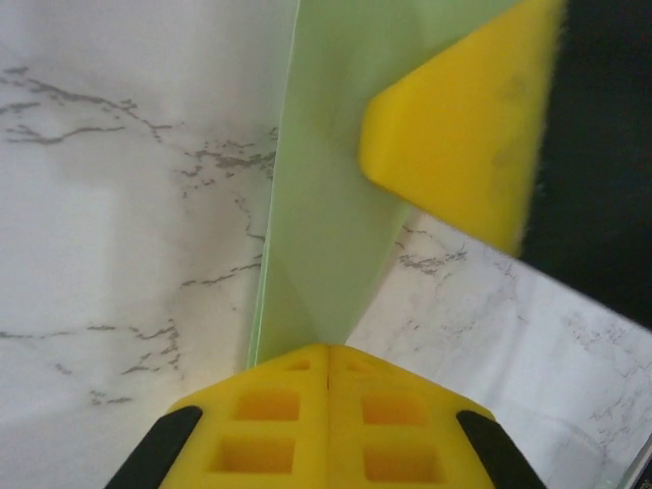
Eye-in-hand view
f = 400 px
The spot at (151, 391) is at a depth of 2.8 in.
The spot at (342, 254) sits 3.7 in from the camera.
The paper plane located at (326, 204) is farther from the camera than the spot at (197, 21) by 0.8 in.
